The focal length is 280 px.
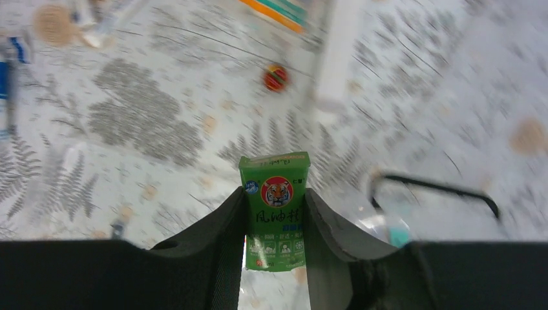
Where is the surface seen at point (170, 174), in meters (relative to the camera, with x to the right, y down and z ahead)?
(-0.112, 0.017, 0.293)

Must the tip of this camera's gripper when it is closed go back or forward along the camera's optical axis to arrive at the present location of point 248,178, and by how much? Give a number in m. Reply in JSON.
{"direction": "back", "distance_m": 0.019}

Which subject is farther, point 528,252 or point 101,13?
point 101,13

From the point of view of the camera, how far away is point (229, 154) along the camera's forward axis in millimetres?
291

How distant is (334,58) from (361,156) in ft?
0.34

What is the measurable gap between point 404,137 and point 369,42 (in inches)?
4.08

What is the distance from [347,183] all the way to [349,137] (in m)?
0.05

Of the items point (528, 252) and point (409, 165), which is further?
point (409, 165)

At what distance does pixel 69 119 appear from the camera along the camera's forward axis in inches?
11.20

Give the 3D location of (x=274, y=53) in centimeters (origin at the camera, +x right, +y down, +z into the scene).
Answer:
(-0.2, -10.5, 28.0)

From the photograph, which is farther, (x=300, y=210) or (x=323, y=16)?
(x=323, y=16)

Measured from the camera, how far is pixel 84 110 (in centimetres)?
28.3

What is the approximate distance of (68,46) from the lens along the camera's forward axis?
0.28 meters

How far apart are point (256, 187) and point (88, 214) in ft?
0.85

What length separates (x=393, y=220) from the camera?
0.992ft

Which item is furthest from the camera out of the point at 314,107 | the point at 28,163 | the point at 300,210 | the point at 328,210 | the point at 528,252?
the point at 28,163

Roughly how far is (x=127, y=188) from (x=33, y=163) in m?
0.10

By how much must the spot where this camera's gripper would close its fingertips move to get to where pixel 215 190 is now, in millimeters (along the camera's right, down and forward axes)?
(-64, 15, 146)

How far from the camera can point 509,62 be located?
285 millimetres

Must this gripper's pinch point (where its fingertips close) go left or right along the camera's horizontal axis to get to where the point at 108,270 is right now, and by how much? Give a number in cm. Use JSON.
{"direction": "left", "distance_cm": 1.8}

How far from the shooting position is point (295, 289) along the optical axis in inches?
12.20

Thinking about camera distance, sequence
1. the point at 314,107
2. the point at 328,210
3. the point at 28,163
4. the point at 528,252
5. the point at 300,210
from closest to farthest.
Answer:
the point at 528,252 → the point at 328,210 → the point at 300,210 → the point at 314,107 → the point at 28,163

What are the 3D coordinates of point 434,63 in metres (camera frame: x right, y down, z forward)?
(0.162, -0.097, 0.284)

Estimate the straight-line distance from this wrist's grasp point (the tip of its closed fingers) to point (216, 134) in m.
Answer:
0.16

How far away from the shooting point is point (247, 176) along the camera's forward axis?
0.428ft

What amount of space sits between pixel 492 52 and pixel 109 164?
41.2 centimetres

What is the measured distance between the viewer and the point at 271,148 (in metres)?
0.29
